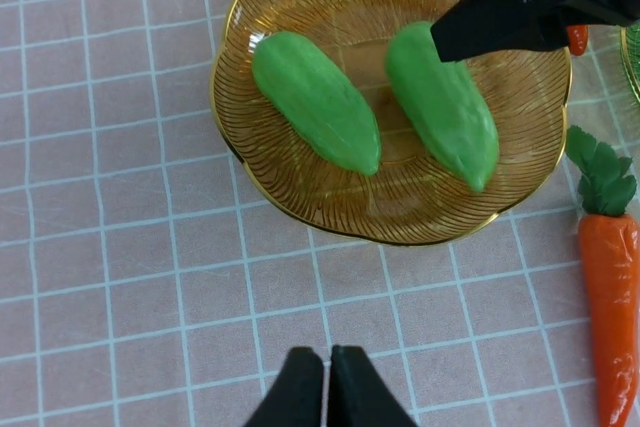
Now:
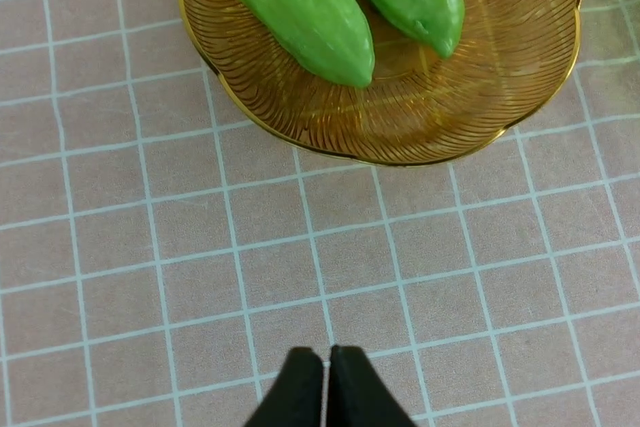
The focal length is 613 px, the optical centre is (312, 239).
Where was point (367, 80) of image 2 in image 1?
[374, 169]
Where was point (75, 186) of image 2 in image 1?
[111, 258]
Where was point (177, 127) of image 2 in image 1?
[203, 204]
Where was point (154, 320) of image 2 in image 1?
[177, 381]
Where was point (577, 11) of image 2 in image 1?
[564, 107]
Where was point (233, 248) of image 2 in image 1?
[252, 315]
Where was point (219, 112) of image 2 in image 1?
[242, 192]
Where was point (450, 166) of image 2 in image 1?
[449, 244]
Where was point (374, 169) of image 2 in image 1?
[380, 245]
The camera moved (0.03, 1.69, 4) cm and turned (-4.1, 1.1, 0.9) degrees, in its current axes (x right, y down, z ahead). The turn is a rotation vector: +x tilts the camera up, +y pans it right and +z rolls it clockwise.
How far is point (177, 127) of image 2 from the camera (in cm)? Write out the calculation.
Match in image 1: (203, 204)
Lens distortion: small
With the camera's turn undone = (203, 204) rotated by (4.1, -1.1, -0.9) degrees = (189, 161)
Disparity in y = 161 − 127 = 34 px
Pixels from centre = 161 − 239 = -78 px
Depth = (focal length × move down − pixels from centre × move ahead) / disparity = (613 × 1.69 − (-78) × 4) / 34 = (1035.97 − (-312)) / 34 = 1347.97 / 34 = 39.6 cm
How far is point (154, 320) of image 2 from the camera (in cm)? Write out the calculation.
Match in image 1: (177, 381)
Lens distortion: small
With the camera's turn undone = (177, 381) rotated by (4.1, -1.1, -0.9) degrees = (168, 338)
Disparity in y = 338 − 320 = 18 px
Pixels from centre = 338 − 239 = 99 px
Depth = (focal length × move down − pixels from centre × move ahead) / disparity = (613 × 1.69 − 99 × 4) / 18 = (1035.97 − 396) / 18 = 639.97 / 18 = 35.6 cm
